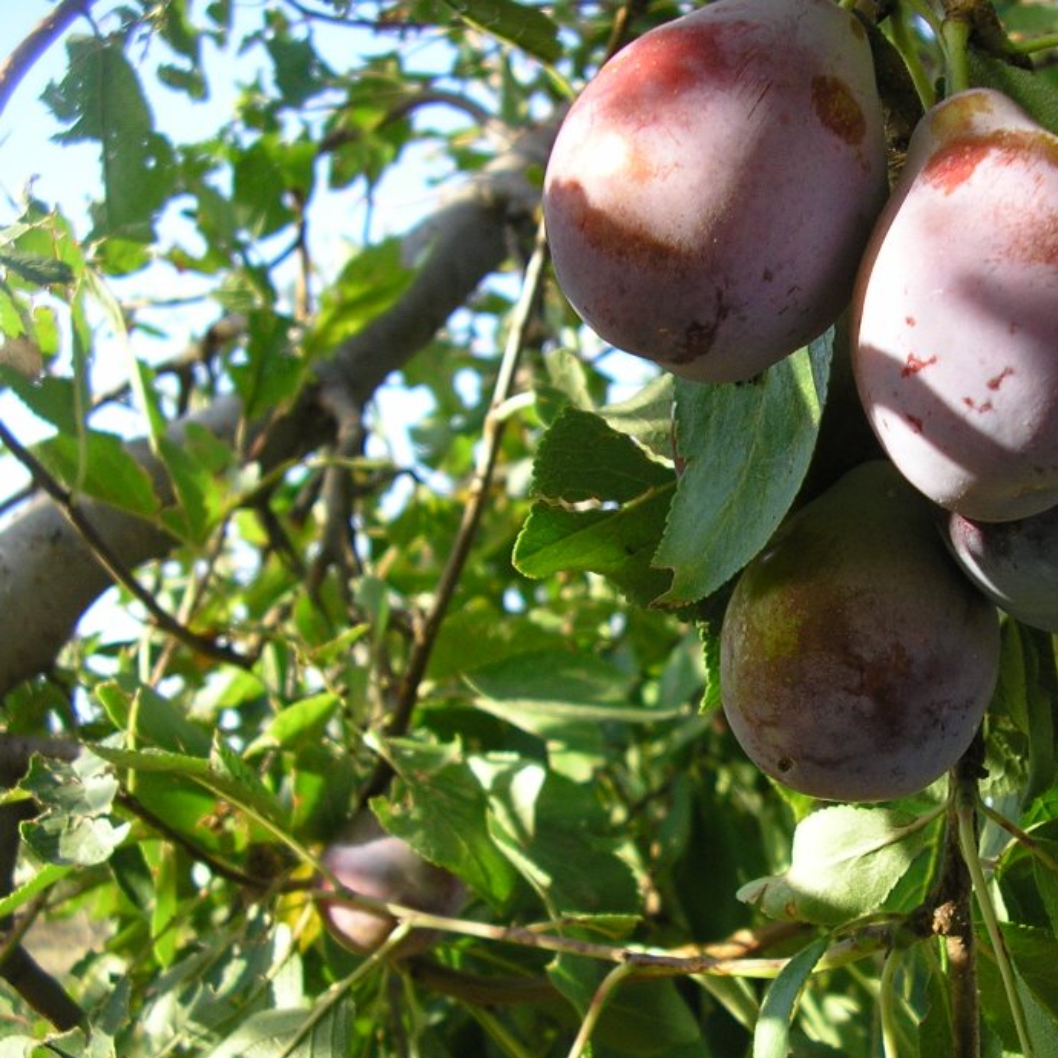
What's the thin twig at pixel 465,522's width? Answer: 4 millimetres.
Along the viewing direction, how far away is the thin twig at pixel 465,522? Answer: 550 millimetres.
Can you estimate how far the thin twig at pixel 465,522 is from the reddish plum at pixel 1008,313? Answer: 301 millimetres.
